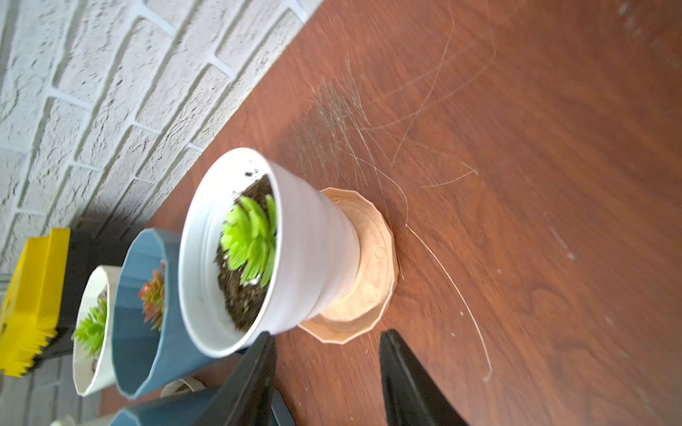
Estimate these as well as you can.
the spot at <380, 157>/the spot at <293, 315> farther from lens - the spot at <380, 157>
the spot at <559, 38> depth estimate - 164 mm
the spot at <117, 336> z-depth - 259 mm
